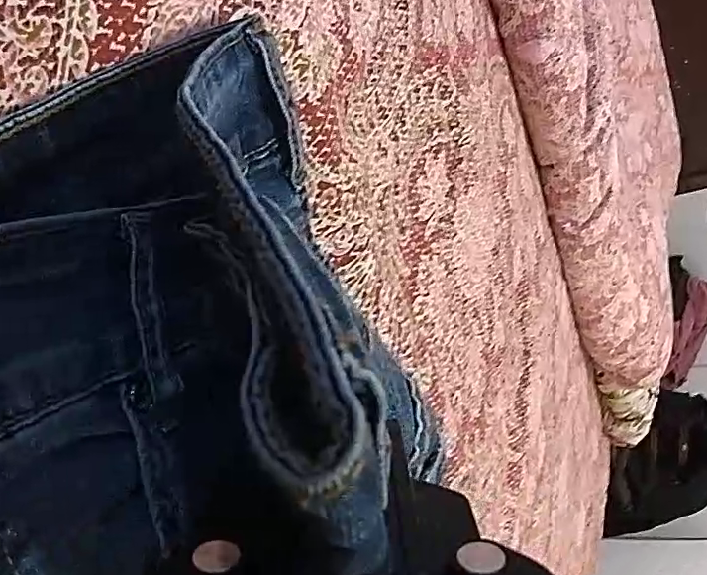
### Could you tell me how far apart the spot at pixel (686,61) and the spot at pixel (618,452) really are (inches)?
That's roughly 54.3 in.

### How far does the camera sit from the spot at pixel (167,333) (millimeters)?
About 142 mm from the camera.

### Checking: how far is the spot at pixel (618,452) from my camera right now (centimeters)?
Around 205.5 cm.

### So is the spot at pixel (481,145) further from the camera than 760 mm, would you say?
No.

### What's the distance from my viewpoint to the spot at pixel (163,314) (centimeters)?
Close to 14.2 cm.

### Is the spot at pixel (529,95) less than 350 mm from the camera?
No.

